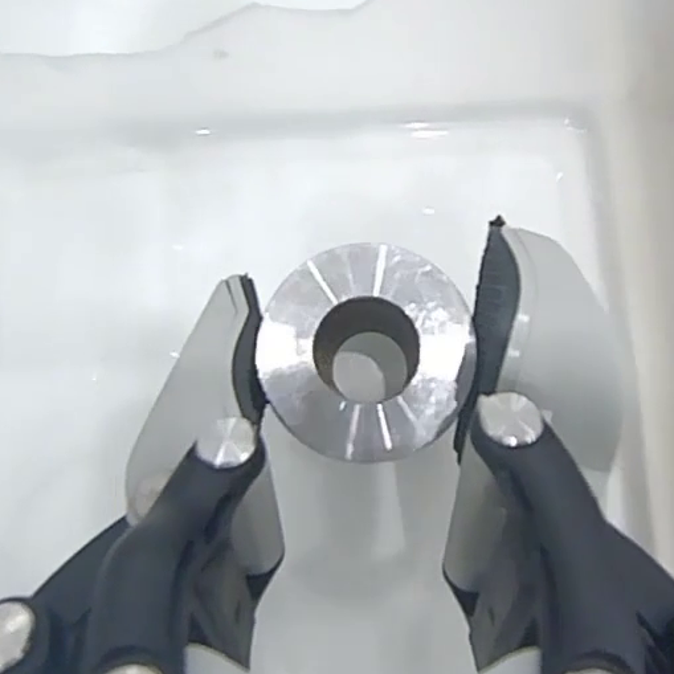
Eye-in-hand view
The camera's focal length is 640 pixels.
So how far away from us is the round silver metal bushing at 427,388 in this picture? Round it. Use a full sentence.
From where the picture was taken, the round silver metal bushing at 427,388 is about 11 cm away.
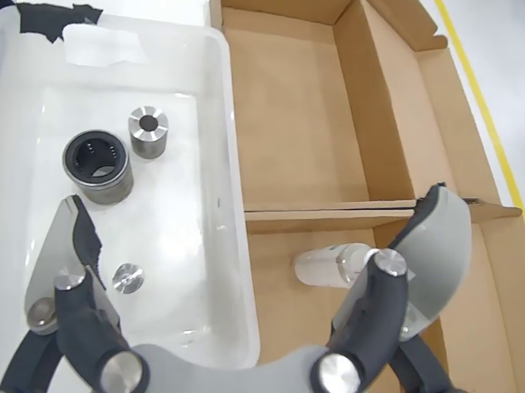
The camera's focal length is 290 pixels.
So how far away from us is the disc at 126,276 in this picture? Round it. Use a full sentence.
From where the picture was taken, the disc at 126,276 is about 24 cm away.
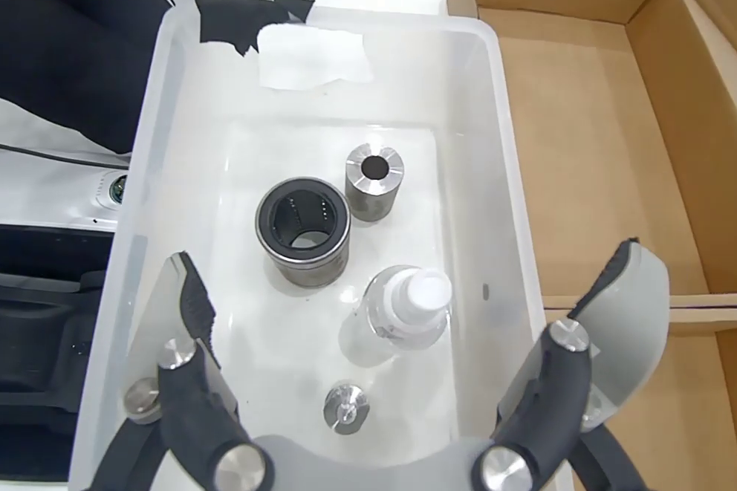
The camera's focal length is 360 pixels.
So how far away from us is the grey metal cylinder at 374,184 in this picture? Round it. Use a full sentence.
From where the picture was taken, the grey metal cylinder at 374,184 is about 22 cm away.
